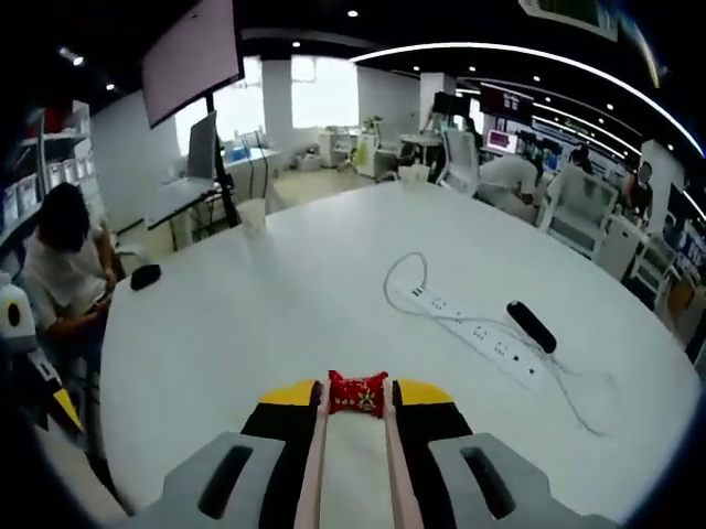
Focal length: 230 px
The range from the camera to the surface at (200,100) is 96.8 in.
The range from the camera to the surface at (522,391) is 8.8 in.
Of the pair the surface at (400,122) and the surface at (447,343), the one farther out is the surface at (400,122).
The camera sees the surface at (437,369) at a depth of 10.5 in.
